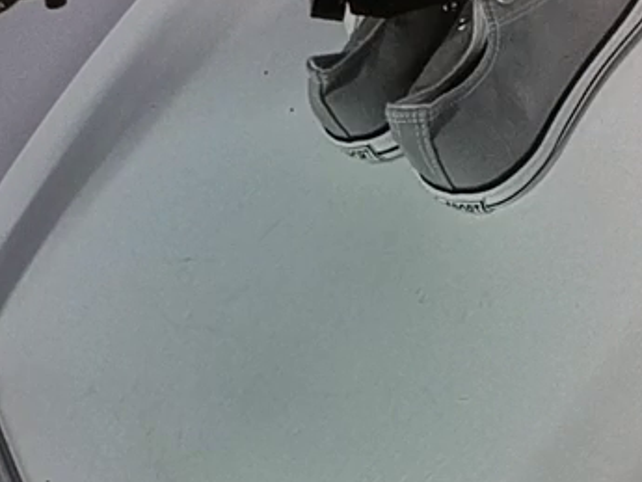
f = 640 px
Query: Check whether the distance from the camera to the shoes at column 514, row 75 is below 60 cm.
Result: yep
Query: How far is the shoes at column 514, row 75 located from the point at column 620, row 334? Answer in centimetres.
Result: 12.3 cm
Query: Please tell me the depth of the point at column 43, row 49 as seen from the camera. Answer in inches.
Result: 24.7 in
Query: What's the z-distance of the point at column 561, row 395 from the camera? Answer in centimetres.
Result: 24.7 cm
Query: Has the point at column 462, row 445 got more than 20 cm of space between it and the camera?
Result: yep
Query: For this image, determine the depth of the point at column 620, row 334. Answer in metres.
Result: 0.244 m
